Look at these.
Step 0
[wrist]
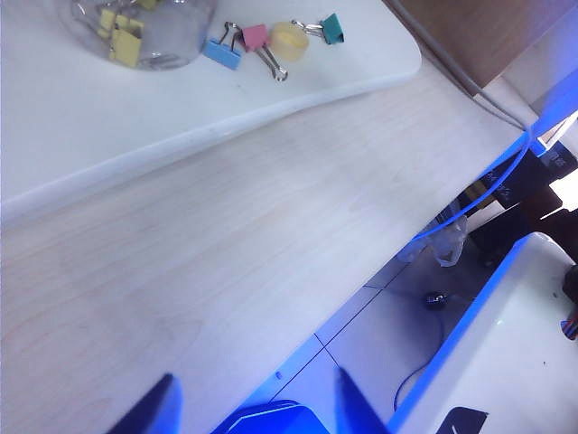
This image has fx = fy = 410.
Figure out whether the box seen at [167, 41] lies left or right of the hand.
Left.
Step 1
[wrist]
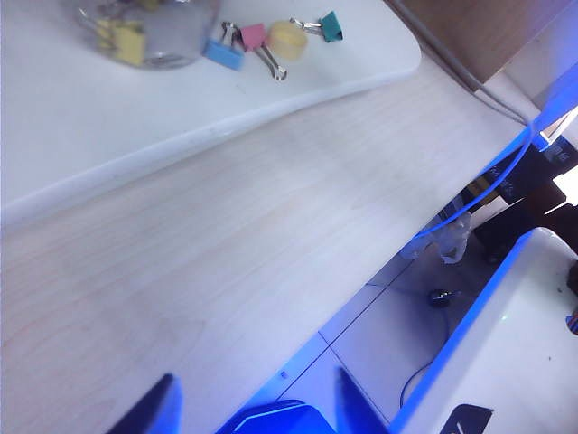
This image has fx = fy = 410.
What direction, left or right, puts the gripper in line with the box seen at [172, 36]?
Left.
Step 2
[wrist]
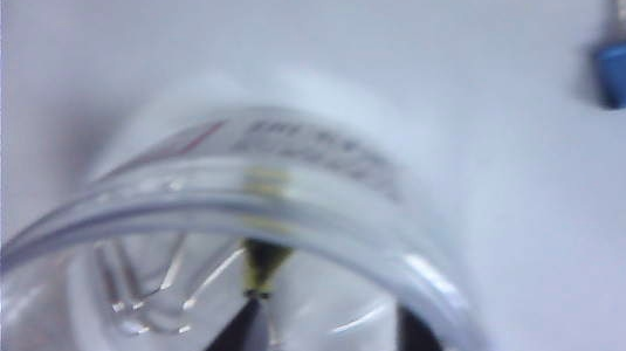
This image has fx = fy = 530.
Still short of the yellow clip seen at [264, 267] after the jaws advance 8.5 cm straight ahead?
No.
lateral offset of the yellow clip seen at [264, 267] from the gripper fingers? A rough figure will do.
Left by 2 cm.
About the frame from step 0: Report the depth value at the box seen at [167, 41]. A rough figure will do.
29 cm.
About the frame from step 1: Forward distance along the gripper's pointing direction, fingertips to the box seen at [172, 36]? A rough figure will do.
26 cm.
